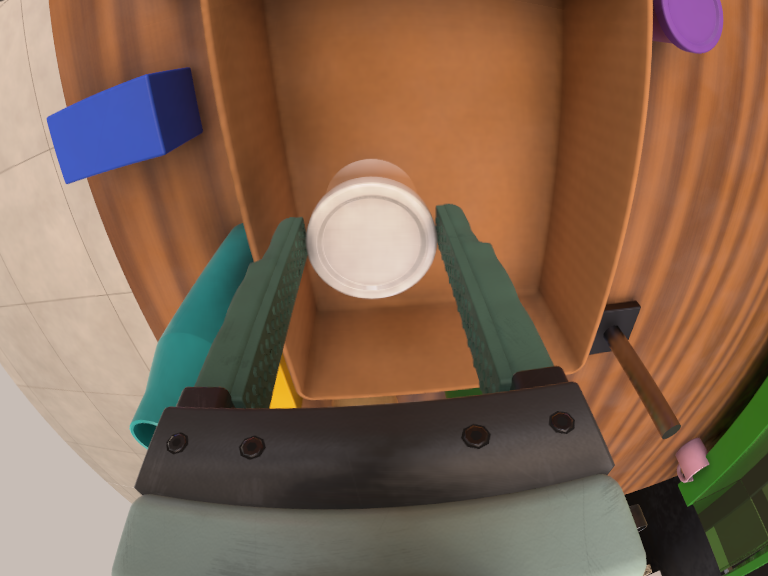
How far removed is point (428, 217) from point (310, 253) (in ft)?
0.172

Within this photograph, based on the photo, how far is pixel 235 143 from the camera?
5.98 inches

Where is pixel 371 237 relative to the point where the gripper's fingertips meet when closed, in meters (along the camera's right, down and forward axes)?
(0.001, 0.006, -0.006)

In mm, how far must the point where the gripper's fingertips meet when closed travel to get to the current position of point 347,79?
119

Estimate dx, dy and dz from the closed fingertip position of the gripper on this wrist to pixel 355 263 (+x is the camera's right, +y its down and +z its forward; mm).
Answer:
(-7, 16, 1)

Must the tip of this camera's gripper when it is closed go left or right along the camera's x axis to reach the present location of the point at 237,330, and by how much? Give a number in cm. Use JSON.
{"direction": "left", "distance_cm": 3.4}

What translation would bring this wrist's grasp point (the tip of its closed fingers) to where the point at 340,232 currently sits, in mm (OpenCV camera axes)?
(-12, 4, -8)

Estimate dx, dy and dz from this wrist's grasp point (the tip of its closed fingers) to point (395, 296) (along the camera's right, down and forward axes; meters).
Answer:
(0.015, 0.034, 0.150)

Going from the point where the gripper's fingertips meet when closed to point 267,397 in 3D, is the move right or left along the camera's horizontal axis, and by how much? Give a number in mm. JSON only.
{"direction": "left", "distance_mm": 25}

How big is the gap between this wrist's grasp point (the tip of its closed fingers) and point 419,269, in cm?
2.9

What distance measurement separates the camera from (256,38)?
174mm

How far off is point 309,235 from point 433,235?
0.052 metres

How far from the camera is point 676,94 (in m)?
0.215

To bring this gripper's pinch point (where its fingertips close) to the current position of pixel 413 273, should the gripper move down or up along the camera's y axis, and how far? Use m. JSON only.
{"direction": "down", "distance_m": 0.020}

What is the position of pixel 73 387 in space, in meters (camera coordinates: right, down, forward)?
(-1.704, 0.546, 1.543)

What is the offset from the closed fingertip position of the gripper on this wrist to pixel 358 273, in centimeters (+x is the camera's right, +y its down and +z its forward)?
(-0.6, 2.0, 0.4)

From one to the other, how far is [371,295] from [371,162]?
0.215 ft

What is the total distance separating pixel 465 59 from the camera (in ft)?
0.690

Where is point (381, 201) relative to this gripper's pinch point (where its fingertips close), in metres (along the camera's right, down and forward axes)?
(0.005, -0.008, -0.016)

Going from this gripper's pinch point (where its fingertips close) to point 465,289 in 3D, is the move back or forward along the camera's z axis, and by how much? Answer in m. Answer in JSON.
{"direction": "back", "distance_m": 0.054}
